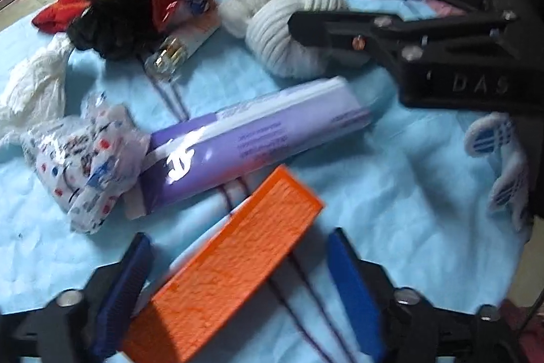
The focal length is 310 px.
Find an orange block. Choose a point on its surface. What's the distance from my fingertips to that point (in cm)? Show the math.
Where the fingertips would meet: at (236, 240), depth ≈ 13.1 cm
Orange block: at (226, 274), depth ≈ 9.8 cm
Forward = object depth - fingertip depth = 9.8 - 13.1 = -3.3 cm
Right of the fingertips ≈ -0.3 cm
Down from the fingertips ≈ 0.4 cm
Distance = √(forward² + right² + down²) = √((-3.3)² + (-0.3)² + 0.4²) = 3.3 cm
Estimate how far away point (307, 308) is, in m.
0.12
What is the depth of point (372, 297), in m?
0.07
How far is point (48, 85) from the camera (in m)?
0.15
